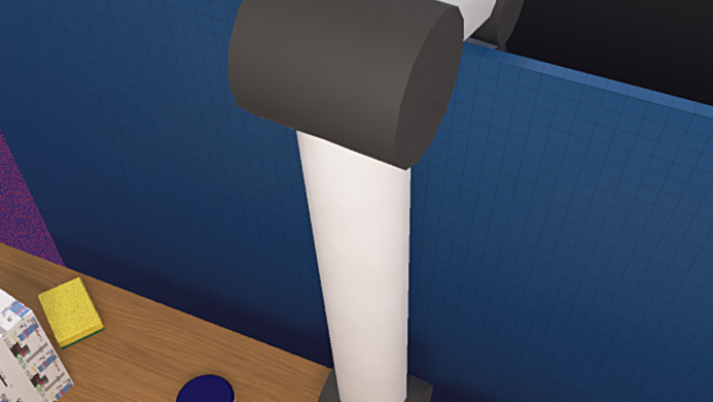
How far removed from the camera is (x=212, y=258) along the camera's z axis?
4.654ft

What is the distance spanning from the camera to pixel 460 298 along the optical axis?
118.5cm

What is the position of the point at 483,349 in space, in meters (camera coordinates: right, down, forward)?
(0.219, 0.257, 1.261)

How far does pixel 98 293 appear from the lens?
1260mm

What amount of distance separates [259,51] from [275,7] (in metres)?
0.03

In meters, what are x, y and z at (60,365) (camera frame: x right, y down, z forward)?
(-0.431, 0.239, 1.098)

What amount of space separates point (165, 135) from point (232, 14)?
31.6cm

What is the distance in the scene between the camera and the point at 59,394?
1125 millimetres

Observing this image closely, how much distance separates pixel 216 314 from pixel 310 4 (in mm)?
1216

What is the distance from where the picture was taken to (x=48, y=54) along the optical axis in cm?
118.3

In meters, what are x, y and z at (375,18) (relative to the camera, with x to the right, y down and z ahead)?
(0.011, -0.108, 0.434)

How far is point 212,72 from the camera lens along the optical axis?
1055 millimetres

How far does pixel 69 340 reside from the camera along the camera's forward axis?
118.1cm

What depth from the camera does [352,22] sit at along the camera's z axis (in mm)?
437

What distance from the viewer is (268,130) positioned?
3.584 ft

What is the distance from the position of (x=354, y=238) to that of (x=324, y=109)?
15.6 centimetres
